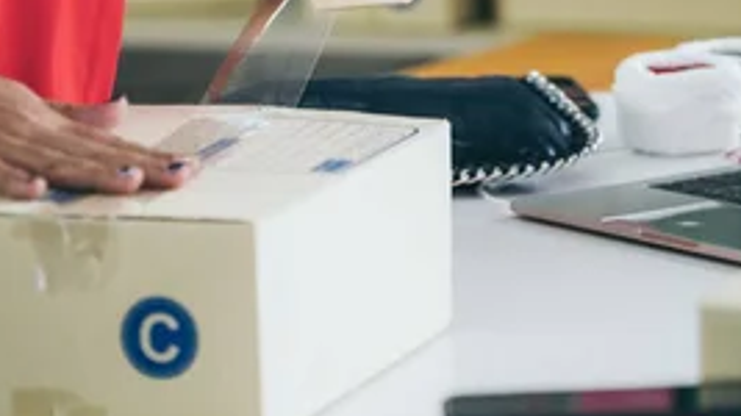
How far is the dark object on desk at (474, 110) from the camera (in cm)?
258.8
